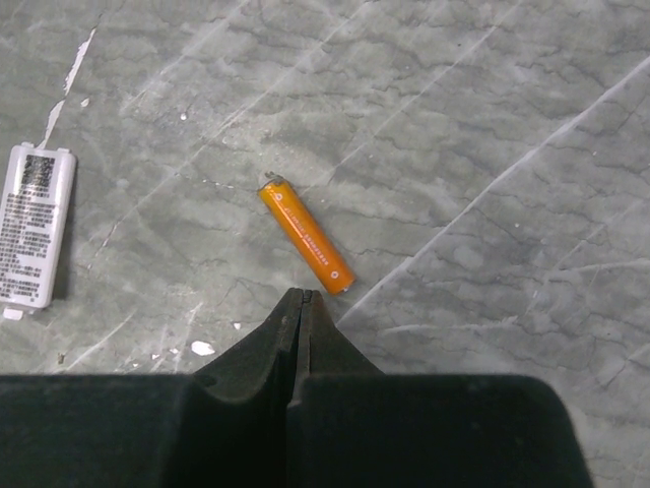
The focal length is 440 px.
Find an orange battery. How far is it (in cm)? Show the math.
Position in the image: (295, 219)
Edges: (268, 182), (345, 290)
Span in pixels = √((345 - 268)² + (290 - 182)²) = 133 px
Physical span ≈ 4.4 cm
Depth = focal length · physical span / span in pixels = 440 · 4.4 / 133 = 14.6 cm
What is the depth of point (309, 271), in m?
0.154
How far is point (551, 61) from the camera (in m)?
0.144
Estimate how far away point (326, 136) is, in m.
0.151
